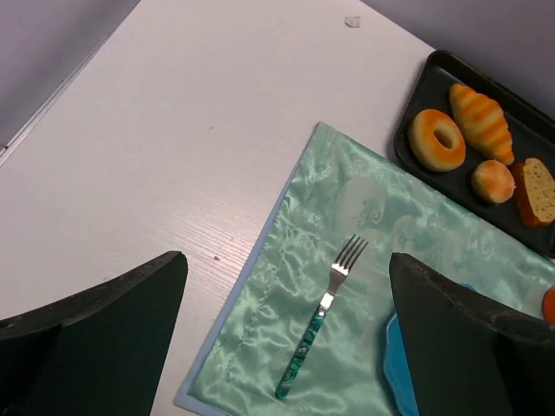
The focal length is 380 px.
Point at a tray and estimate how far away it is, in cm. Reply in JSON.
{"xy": [540, 138], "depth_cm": 66.7}
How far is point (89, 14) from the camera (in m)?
0.470
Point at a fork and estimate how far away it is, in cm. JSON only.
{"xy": [355, 246], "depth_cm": 50.0}
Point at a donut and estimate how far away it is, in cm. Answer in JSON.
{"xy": [435, 138], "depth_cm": 54.8}
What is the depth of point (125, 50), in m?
0.482
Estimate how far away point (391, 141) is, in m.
0.567
